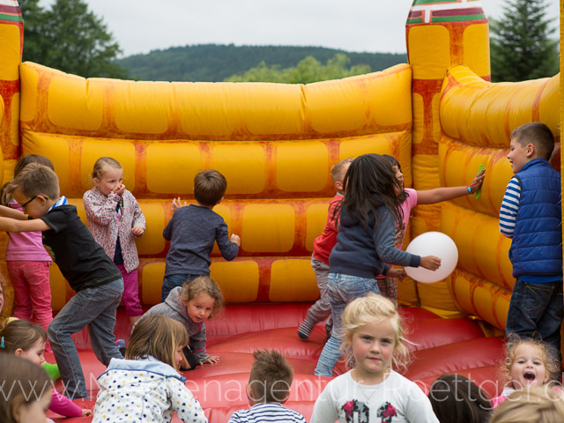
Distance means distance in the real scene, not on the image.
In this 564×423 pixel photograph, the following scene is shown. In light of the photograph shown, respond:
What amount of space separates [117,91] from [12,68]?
0.63 metres

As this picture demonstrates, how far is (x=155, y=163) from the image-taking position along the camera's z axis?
15.0 feet

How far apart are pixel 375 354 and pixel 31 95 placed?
314 cm

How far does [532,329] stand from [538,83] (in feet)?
4.00

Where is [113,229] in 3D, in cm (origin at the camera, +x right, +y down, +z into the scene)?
(-97, 10, 426)

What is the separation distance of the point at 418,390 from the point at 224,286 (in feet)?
8.51

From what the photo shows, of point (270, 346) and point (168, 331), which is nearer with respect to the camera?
point (168, 331)

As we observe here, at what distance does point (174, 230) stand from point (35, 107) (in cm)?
122

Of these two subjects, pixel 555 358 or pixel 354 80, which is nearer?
pixel 555 358

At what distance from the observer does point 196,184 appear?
415cm

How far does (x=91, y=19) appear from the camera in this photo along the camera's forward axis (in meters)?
36.1

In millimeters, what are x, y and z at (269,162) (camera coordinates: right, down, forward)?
(-81, -309, 4669)

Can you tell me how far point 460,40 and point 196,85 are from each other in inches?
67.5

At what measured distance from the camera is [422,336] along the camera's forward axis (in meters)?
4.19

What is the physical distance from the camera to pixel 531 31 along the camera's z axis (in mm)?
28748

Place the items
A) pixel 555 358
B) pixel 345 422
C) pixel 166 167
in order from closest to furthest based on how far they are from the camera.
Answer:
pixel 345 422
pixel 555 358
pixel 166 167

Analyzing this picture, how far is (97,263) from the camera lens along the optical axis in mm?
3439

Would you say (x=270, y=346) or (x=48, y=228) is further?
(x=270, y=346)

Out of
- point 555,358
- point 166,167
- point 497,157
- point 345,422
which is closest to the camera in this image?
point 345,422

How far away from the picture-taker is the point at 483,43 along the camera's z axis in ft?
15.7

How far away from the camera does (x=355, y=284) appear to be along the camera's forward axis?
11.1ft

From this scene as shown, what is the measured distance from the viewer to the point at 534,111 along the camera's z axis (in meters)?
3.42

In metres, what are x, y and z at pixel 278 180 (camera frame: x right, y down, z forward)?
(-0.02, -0.20, 4.70)
